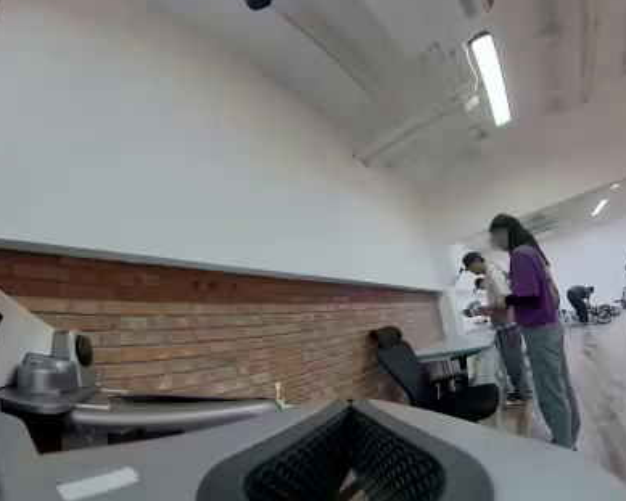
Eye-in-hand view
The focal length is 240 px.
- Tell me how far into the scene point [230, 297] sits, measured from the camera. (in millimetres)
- 1146 millimetres
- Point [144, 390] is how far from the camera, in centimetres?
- 74.3 centimetres
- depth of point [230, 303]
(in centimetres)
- 112.9 centimetres
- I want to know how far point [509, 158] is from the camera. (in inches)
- 101.8 inches
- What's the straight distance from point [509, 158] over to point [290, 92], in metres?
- 2.893 metres
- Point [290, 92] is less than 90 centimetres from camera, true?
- no
